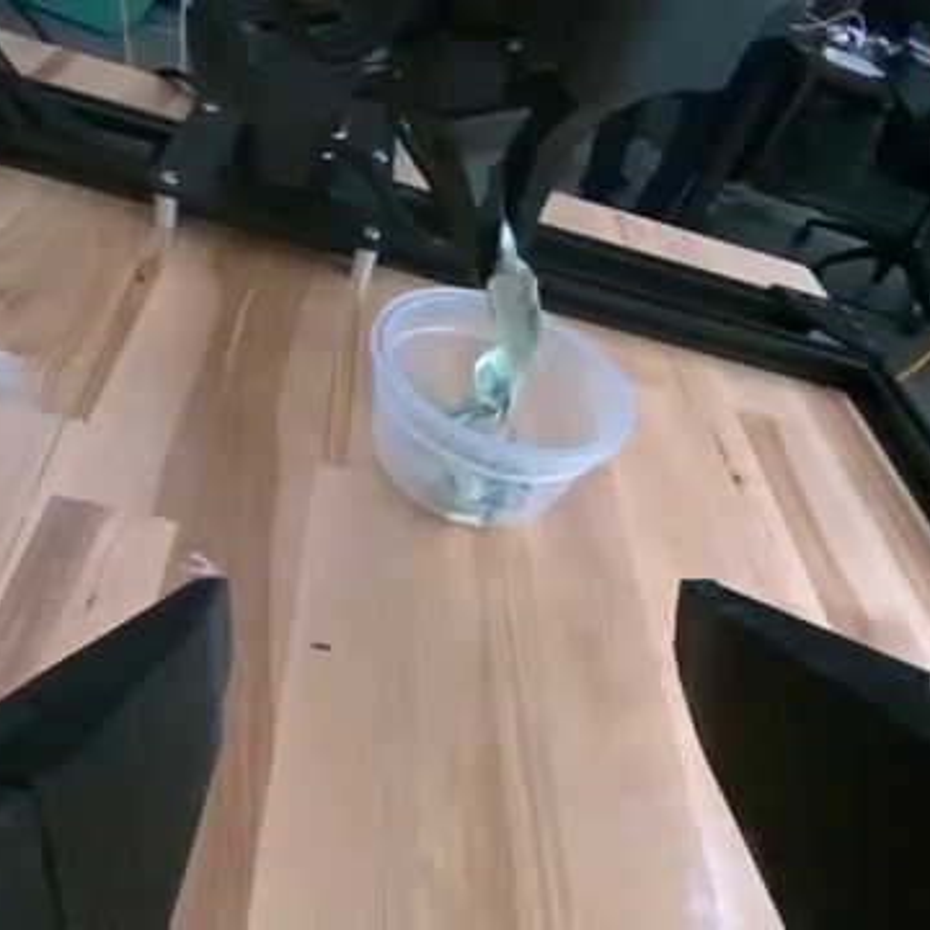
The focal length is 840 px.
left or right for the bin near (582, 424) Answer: I'm going with right.
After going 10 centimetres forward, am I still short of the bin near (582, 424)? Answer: Yes.
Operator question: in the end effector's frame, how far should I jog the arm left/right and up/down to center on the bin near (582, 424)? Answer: You'd move 6.7 centimetres to the right and 4.6 centimetres down.
